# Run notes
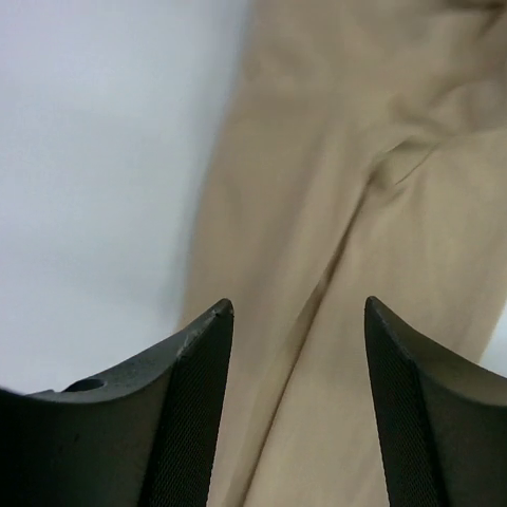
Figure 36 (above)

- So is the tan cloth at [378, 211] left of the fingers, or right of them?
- Right
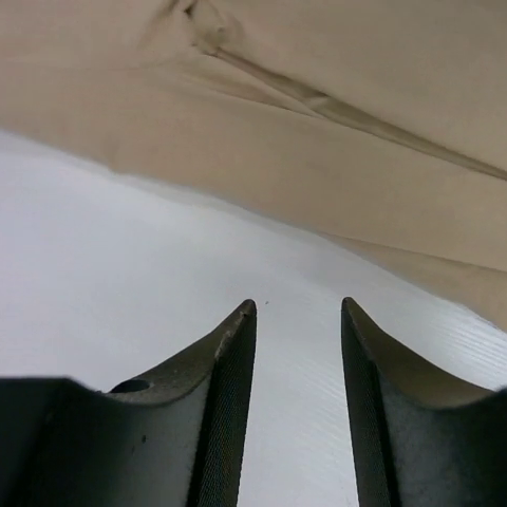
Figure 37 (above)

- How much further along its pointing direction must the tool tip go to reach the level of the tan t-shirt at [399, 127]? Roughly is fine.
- 14 centimeters
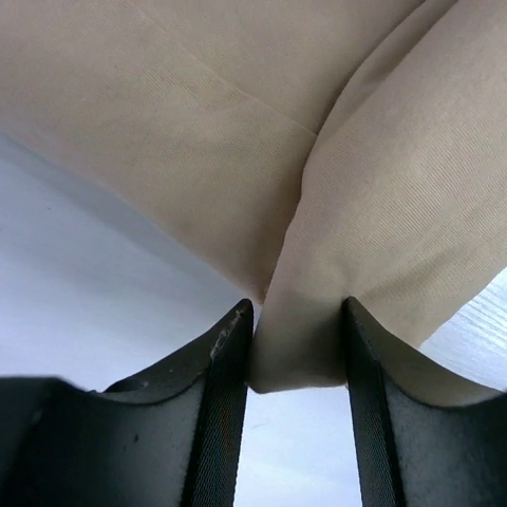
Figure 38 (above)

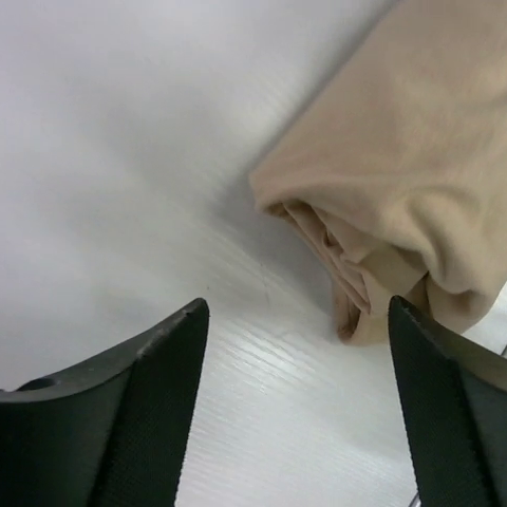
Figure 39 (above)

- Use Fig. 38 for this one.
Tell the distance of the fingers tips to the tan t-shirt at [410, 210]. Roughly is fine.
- 5 centimeters
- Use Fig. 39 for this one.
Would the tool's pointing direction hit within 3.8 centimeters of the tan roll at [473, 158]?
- No
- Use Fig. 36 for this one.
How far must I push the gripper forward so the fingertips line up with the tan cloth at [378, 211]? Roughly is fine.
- 12 centimeters
